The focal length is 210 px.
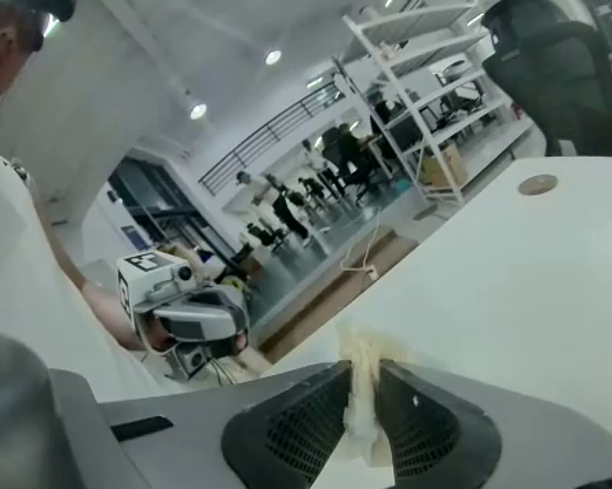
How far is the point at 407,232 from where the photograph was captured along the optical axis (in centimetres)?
200.4

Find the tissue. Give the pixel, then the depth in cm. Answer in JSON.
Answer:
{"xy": [362, 356], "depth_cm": 10.2}

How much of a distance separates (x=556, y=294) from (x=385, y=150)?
3.451 m

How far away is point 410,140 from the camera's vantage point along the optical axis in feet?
6.892

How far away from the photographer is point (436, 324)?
161 mm

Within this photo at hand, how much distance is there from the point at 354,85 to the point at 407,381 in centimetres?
262.6

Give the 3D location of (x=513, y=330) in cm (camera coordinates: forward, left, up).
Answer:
(9.8, -15.0, -6.3)

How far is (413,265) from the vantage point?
0.855ft

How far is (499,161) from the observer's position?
1628 mm

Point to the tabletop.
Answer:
(601, 283)

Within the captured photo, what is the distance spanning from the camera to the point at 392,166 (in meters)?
3.241

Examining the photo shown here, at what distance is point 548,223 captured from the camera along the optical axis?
12.6 centimetres

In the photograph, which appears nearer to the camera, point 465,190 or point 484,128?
point 465,190

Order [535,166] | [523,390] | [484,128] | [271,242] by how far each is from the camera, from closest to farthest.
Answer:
[523,390] < [535,166] < [484,128] < [271,242]

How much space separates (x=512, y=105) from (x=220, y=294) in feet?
13.045

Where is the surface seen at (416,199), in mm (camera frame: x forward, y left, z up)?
(2268, -1295, 569)

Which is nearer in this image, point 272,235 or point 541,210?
point 541,210

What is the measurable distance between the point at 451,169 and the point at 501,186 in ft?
5.738

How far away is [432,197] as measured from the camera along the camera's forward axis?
207.8 centimetres
